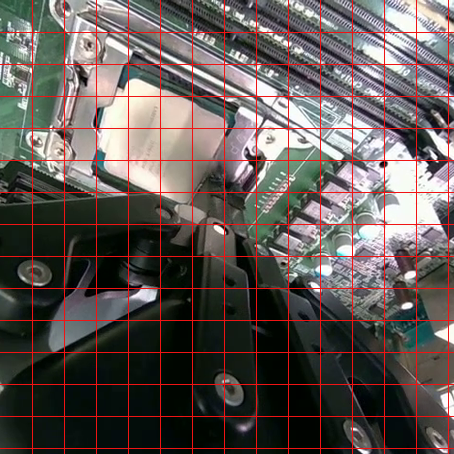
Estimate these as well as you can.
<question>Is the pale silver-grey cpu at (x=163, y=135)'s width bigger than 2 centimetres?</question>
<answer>Yes.</answer>
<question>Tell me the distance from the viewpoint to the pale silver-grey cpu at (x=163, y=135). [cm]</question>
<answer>14.1</answer>
